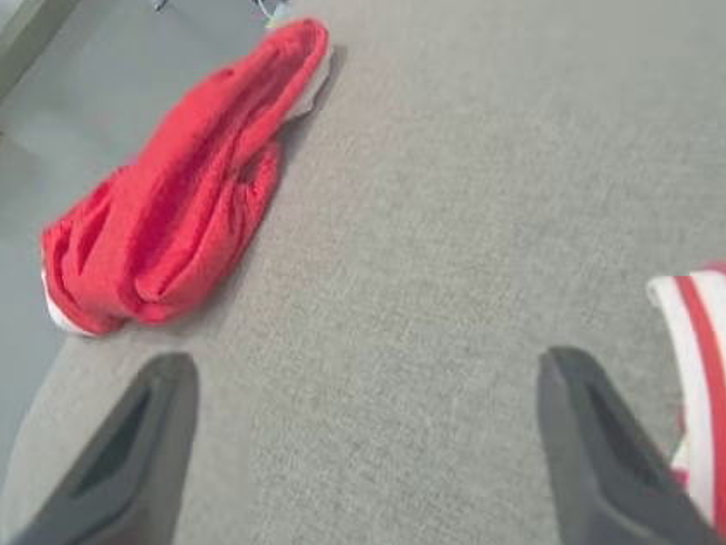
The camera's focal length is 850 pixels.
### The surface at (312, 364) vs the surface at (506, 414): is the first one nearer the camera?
No.

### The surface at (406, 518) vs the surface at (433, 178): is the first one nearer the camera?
Yes.

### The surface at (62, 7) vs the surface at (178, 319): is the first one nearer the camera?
No.

